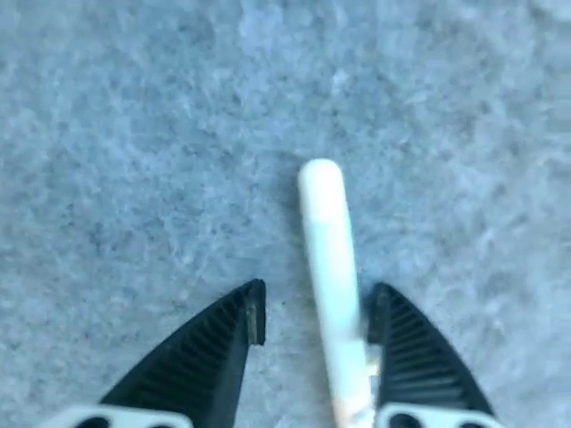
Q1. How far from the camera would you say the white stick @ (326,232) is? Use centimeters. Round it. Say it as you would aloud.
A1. ten centimetres

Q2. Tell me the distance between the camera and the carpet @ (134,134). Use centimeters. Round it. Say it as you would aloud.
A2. ten centimetres

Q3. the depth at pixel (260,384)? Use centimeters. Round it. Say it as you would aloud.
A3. thirteen centimetres

